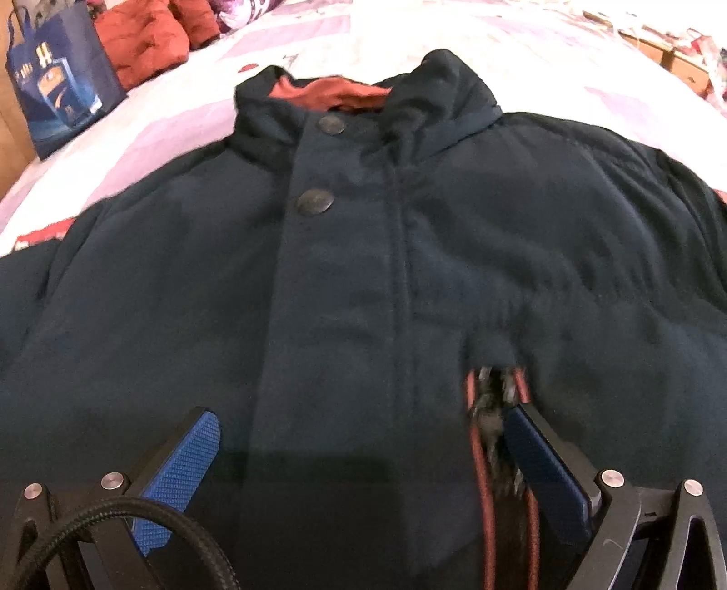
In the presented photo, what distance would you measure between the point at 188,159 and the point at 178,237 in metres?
0.083

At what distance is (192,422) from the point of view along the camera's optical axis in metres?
0.082

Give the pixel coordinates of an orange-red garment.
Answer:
(145, 41)

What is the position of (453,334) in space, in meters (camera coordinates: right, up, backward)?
(0.038, -0.014, -0.110)

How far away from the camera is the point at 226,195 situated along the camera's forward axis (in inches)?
5.93

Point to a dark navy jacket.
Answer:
(363, 272)

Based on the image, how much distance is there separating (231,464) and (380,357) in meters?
0.077

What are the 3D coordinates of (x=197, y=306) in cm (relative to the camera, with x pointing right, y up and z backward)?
(-8.1, -0.3, -12.6)

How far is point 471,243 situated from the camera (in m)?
0.121

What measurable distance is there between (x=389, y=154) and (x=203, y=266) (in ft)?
0.388

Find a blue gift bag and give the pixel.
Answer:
[59,76]

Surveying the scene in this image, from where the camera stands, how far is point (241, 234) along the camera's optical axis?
0.460 feet

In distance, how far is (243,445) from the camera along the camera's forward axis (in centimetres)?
9.8

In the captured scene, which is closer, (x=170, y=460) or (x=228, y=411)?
(x=170, y=460)

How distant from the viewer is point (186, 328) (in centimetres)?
12.1

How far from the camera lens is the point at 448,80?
13.8 centimetres

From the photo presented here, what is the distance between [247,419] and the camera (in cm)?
10.3

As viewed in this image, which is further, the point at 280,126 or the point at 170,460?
the point at 280,126

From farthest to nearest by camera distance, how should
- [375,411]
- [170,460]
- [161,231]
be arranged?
[161,231]
[375,411]
[170,460]

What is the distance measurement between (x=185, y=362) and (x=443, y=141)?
0.182m
